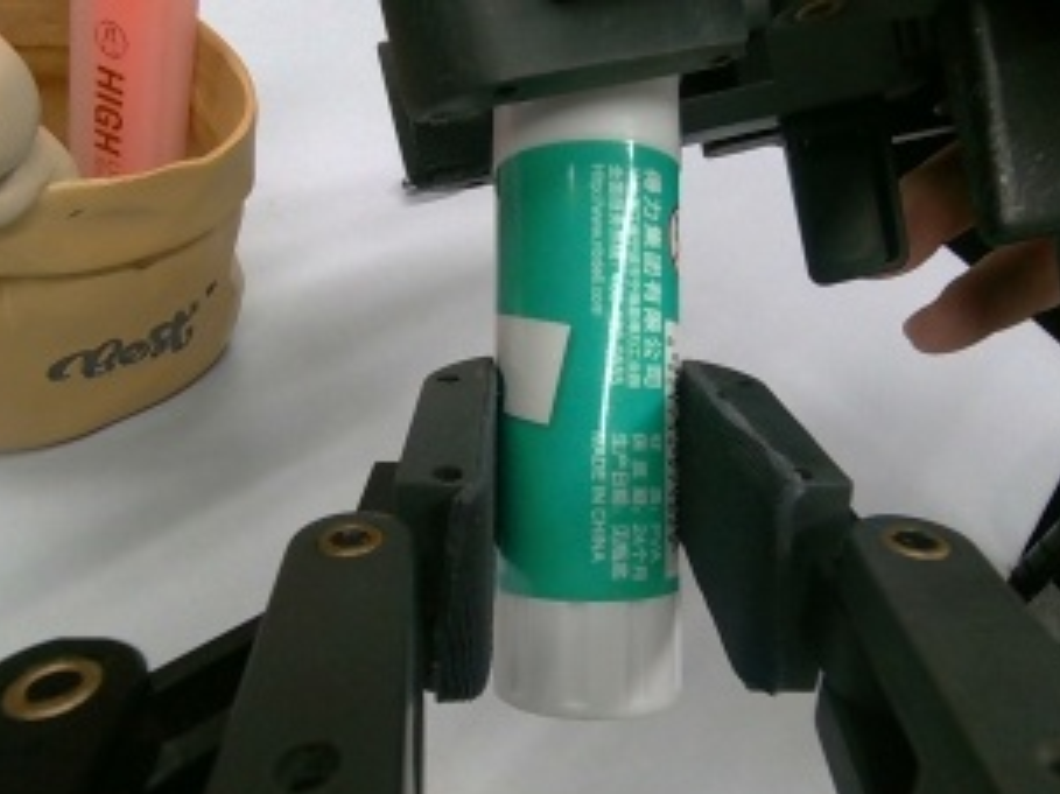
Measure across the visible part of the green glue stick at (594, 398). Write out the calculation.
Physical span ≈ 2.0 cm
Edge pixels: (502, 398), (673, 398)
Span in pixels = 673 - 502 = 171 px
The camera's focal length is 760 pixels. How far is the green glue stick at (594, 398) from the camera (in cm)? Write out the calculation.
Depth = focal length * physical span / span in pixels = 760 * 2.0 / 171 = 8.9 cm
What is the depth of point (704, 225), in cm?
33.9
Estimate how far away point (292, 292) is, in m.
0.233
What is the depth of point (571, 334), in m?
0.086
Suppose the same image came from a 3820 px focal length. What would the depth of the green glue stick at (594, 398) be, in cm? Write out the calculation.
Depth = focal length * physical span / span in pixels = 3820 * 2.0 / 171 = 44.7 cm
